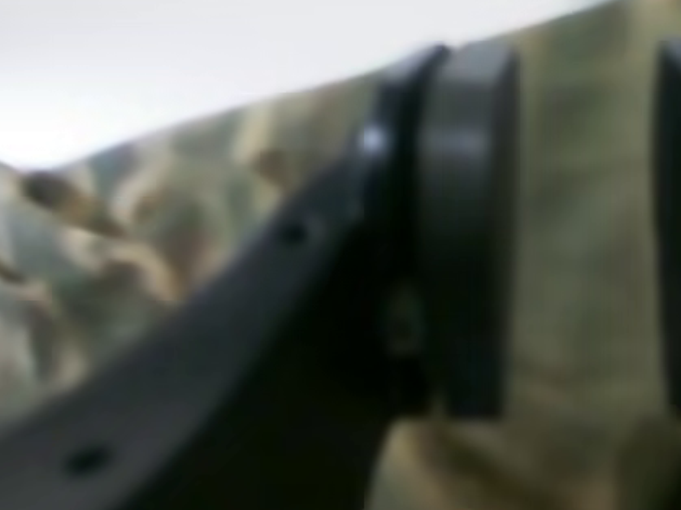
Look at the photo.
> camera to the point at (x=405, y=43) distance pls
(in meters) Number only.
0.246
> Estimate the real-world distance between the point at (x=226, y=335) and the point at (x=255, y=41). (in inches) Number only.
9.3
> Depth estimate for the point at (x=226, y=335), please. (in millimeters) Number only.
78
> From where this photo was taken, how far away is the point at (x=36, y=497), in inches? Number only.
2.5
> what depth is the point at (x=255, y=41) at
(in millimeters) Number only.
301
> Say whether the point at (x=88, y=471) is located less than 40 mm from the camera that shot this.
No.
